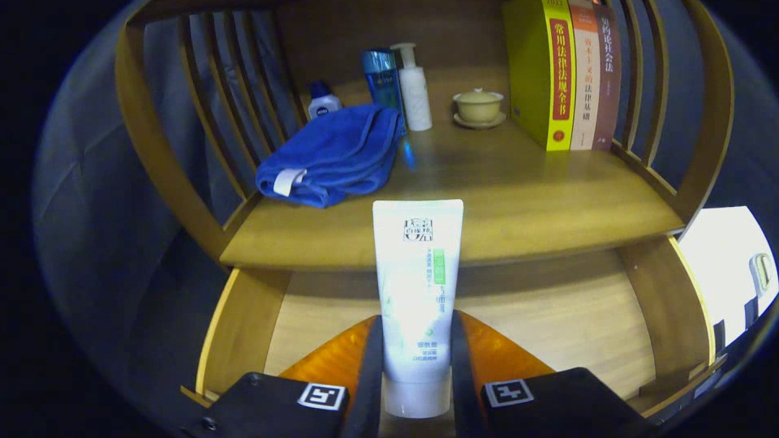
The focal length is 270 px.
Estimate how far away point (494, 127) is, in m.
0.417
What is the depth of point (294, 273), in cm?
38.2
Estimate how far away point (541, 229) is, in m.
0.221
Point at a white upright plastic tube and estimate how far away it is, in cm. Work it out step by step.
Location: (416, 284)
Endpoints: (380, 309), (454, 309)
Size in pixels = 454 − 380 = 74 px
Physical size ≈ 3.6 cm
Distance from the camera = focal length × physical size / size in pixels = 270 × 3.6 / 74 = 13.1 cm
